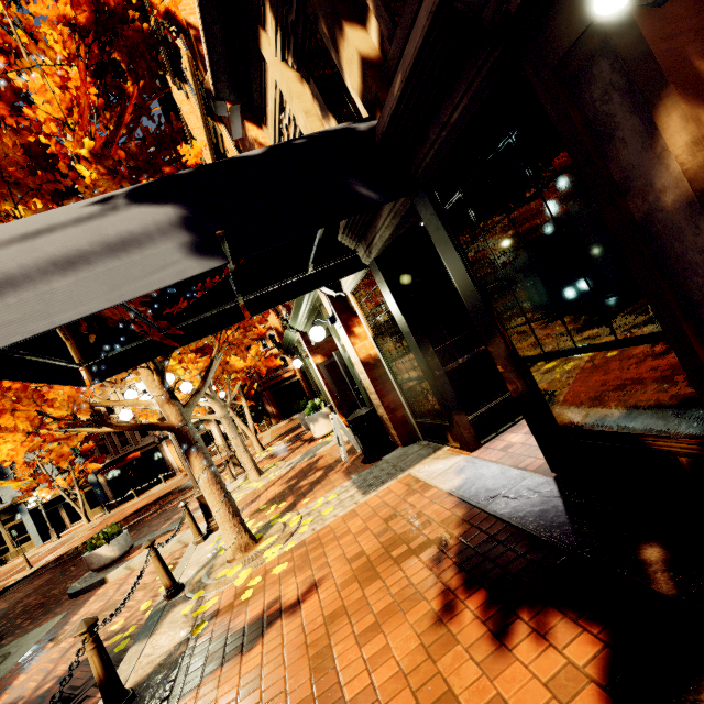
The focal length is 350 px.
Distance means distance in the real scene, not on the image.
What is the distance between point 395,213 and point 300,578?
409 cm

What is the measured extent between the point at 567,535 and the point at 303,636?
2.27 metres

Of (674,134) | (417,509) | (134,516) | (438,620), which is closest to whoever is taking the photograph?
(674,134)

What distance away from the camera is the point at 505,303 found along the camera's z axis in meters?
3.07

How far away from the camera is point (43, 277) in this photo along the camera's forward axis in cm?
245

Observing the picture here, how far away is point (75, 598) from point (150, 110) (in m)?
10.4

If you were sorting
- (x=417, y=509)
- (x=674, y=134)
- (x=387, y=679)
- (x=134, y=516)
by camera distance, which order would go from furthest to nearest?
(x=134, y=516) → (x=417, y=509) → (x=387, y=679) → (x=674, y=134)

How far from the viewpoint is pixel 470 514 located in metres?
3.46

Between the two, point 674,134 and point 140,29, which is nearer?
point 674,134

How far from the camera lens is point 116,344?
3.88 metres

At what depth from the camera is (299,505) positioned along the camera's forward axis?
20.6 ft

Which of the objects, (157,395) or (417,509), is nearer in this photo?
(417,509)

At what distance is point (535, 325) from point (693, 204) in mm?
1301

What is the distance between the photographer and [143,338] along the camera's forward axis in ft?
14.1

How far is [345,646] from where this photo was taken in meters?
2.61

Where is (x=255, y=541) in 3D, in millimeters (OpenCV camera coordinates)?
(-1472, 2902, 5383)

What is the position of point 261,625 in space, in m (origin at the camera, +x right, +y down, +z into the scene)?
(-0.87, 2.63, 3.39)

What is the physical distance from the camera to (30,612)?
29.2ft

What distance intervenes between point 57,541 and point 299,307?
2768cm

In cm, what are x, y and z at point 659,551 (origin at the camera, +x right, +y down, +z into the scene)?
(184, 119, 210)

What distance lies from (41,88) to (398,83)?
16.2ft

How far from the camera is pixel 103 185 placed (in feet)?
13.5

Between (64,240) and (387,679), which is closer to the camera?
(387,679)
